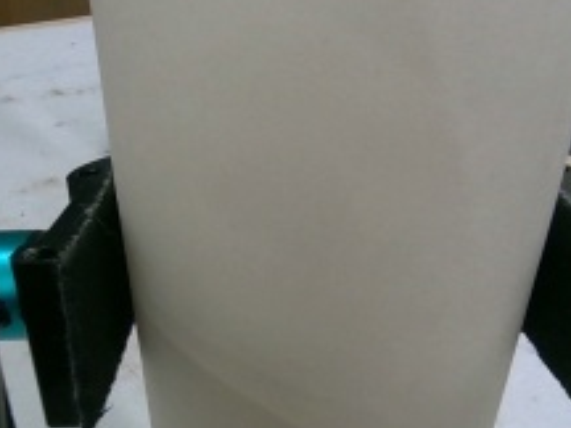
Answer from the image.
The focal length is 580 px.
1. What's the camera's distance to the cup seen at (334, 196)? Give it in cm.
~5.7 cm
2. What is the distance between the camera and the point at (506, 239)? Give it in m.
~0.068 m
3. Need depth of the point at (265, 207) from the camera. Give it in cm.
~5.9 cm
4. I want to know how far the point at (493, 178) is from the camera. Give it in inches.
~2.4 in
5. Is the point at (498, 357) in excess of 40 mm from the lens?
yep
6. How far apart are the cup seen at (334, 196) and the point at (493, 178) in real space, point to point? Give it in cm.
~1.8 cm
